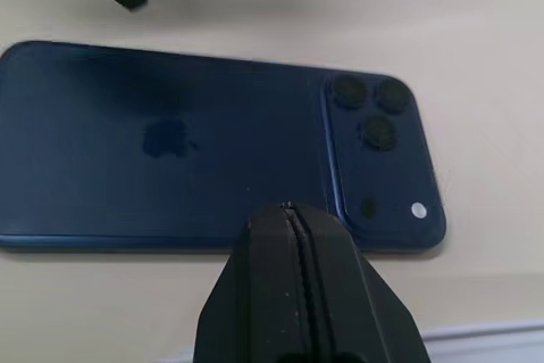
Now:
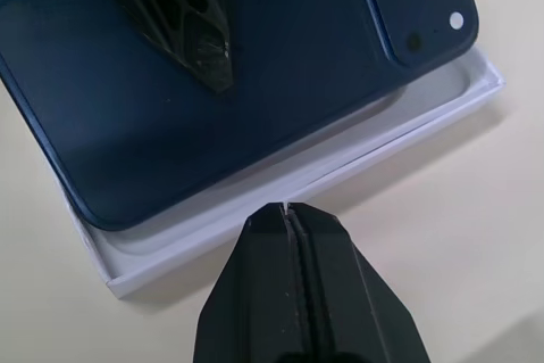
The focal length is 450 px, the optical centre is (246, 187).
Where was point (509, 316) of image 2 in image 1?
out of view
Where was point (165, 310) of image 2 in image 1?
out of view
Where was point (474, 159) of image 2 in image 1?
out of view
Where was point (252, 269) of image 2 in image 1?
on the gripper
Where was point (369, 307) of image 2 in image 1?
on the gripper
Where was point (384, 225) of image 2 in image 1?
out of view
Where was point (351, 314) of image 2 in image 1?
on the gripper
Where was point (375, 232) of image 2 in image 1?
out of view
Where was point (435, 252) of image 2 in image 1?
out of view
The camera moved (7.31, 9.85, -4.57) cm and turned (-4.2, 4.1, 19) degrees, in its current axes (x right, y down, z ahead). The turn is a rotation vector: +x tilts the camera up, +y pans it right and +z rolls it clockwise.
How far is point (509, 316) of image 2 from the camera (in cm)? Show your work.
Match in image 1: out of view, so can't triangulate
Estimated depth ~ 15.8 cm
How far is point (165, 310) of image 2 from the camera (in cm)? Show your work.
Match in image 1: out of view, so can't triangulate
Estimated depth ~ 14.1 cm
